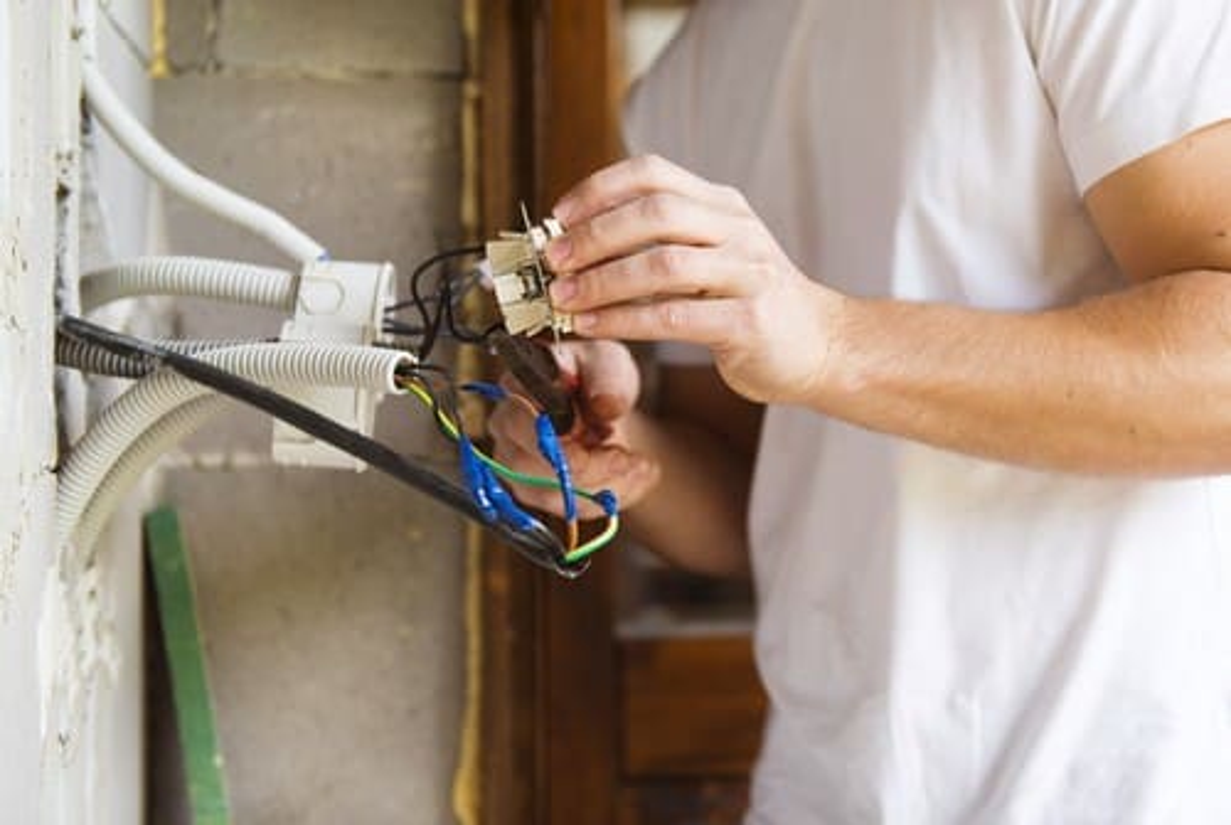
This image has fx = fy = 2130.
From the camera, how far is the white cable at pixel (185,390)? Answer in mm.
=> Approximately 1155 millimeters
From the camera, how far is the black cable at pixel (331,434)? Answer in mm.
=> Approximately 1126 millimeters
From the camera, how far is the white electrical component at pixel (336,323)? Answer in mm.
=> Approximately 1189 millimeters
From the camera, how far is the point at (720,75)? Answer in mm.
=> Approximately 1562 millimeters
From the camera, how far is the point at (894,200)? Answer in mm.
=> Approximately 1347 millimeters
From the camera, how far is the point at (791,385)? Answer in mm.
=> Approximately 1173 millimeters
